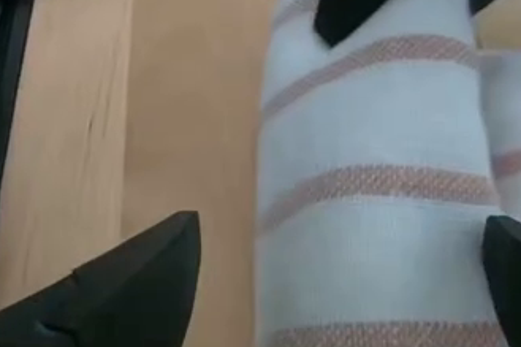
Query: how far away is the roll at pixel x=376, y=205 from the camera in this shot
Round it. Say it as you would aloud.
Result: four inches
